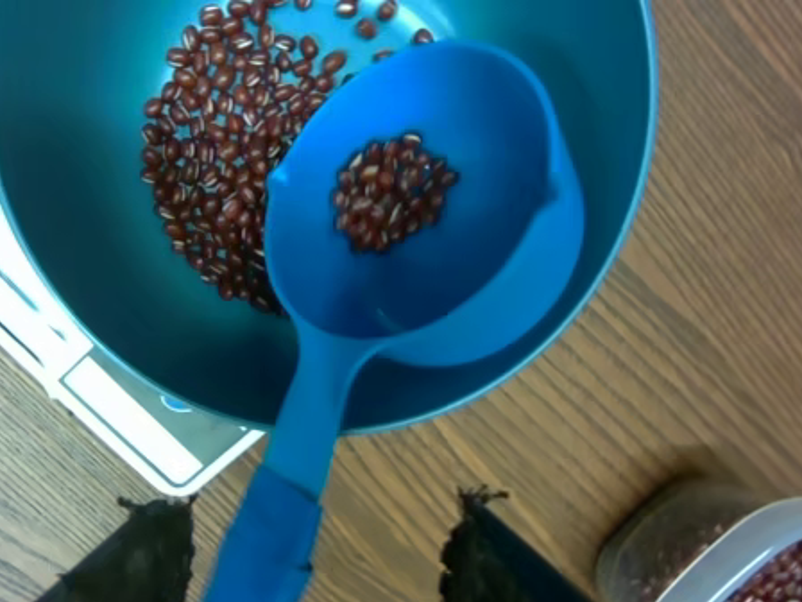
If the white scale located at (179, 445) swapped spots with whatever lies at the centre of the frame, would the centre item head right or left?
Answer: left
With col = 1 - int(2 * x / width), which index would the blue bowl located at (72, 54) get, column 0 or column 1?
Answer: column 1
